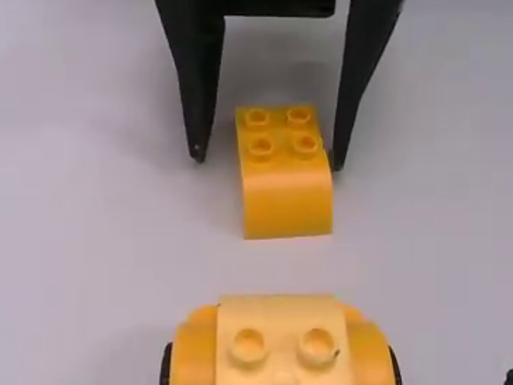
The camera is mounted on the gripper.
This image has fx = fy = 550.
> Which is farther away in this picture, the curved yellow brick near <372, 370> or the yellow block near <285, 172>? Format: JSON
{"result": "yellow block"}
